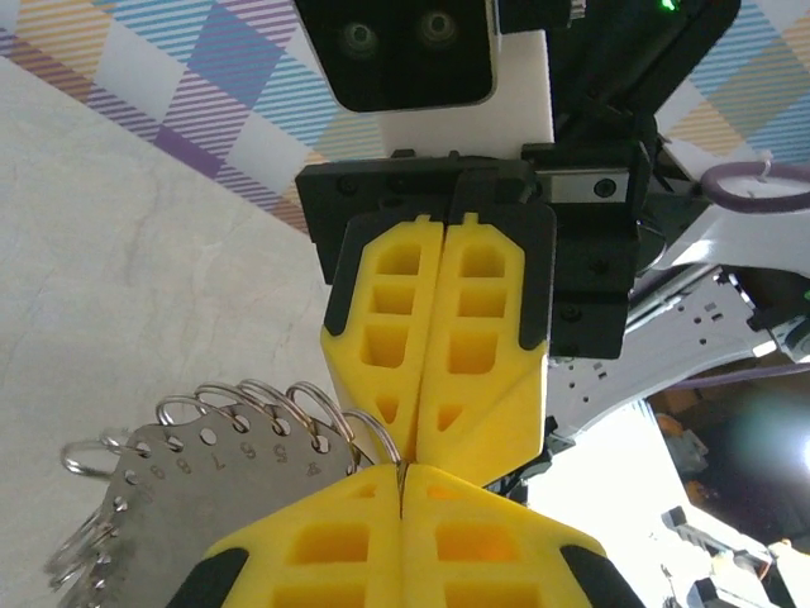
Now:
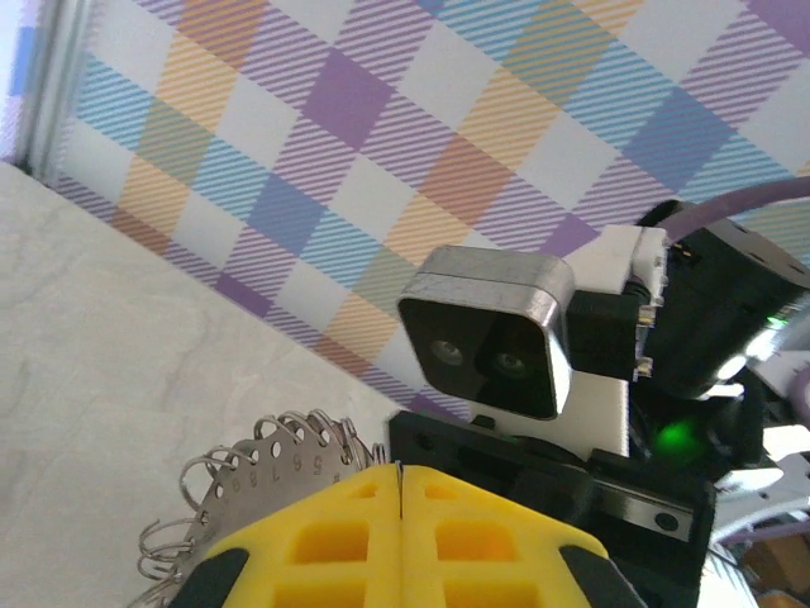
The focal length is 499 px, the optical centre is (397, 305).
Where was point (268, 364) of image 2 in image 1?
[231, 230]
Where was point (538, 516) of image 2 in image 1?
on the gripper
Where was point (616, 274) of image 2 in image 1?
moved
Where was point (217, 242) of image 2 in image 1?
[148, 85]
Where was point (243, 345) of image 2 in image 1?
[201, 210]
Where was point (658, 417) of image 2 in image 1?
moved
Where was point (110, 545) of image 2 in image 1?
[103, 421]
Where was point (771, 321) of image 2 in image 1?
moved
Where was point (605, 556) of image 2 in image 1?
on the gripper
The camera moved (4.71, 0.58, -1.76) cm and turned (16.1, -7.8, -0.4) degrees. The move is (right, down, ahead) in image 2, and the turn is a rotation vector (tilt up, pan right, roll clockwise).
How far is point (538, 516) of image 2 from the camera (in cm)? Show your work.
In image 1: it moves with the camera, so can't triangulate
Depth by eye: about 7.1 cm
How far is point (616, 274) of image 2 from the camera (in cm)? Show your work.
In image 1: it moved, so can't triangulate
Depth by eye: about 12.9 cm
